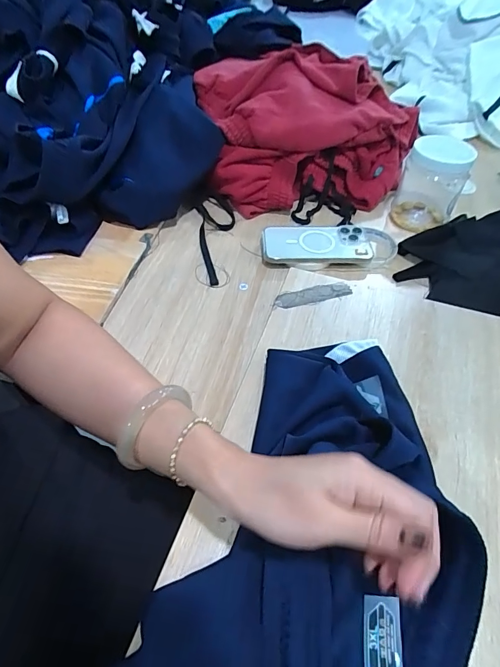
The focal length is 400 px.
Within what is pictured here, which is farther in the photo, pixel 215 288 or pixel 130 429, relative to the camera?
pixel 215 288

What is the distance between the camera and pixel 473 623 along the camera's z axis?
0.255 meters

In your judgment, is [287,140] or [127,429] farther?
[287,140]

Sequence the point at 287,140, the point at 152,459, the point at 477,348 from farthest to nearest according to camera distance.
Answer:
the point at 287,140
the point at 477,348
the point at 152,459

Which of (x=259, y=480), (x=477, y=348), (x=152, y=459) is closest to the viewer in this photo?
(x=259, y=480)

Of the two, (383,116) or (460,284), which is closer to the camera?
(460,284)

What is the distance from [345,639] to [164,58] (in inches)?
31.89

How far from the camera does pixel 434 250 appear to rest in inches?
24.03

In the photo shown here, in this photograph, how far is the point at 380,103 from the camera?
2.196 ft

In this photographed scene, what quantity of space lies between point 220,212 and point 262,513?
21.65 inches

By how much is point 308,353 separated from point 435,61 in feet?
3.255

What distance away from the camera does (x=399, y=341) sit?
45.5cm

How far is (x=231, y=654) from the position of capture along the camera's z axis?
252 mm

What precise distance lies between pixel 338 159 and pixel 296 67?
161 millimetres

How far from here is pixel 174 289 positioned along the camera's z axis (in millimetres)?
557

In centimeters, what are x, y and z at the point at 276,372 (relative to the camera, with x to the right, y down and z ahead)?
(2.6, 3.8, 39.0)

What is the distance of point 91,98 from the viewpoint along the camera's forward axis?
0.564 meters

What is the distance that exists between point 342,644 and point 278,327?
0.296 meters

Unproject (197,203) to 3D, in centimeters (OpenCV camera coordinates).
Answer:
(-8.8, -21.8, 66.6)

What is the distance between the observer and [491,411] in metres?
0.398

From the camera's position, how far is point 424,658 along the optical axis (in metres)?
0.255

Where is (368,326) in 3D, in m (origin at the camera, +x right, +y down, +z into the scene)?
(0.141, -0.009, 0.470)
